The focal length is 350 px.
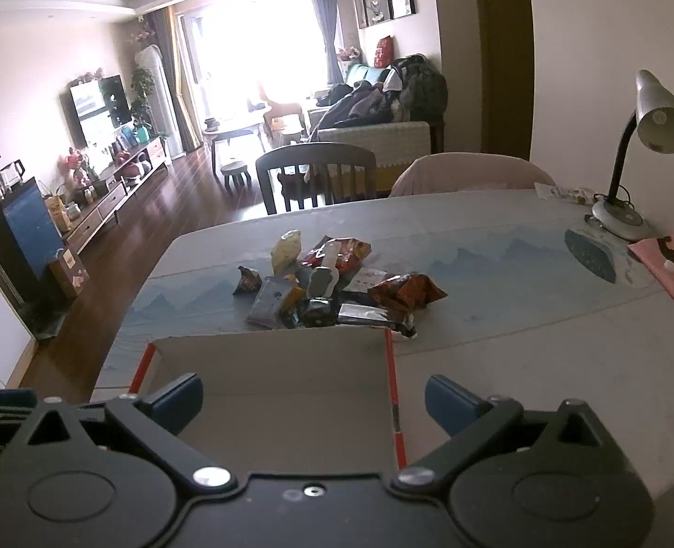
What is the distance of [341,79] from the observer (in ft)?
14.172

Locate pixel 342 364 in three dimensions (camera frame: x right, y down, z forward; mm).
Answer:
(7, 101, 382)

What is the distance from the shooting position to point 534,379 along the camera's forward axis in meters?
0.388

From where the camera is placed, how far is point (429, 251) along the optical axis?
2.089 ft

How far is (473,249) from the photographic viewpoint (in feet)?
2.055

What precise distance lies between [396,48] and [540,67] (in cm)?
203.1

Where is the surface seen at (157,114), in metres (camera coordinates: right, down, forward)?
(-2.344, -2.177, 3.836)

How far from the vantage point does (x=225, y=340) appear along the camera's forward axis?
0.362 m

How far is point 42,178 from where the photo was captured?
2.038 metres

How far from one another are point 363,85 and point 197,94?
3052 mm

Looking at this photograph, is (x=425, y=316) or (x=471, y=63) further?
(x=471, y=63)

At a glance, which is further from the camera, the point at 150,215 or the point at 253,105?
the point at 253,105

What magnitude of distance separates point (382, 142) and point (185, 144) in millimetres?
3564

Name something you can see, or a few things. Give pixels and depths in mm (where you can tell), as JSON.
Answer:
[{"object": "desk lamp", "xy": [620, 158]}, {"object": "empty cardboard box", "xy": [277, 352], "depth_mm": 372}]

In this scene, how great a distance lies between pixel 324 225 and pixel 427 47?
2030 mm

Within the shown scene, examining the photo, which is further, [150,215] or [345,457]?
[150,215]

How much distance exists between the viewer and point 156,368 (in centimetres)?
36.0

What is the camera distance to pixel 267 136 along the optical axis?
13.021ft
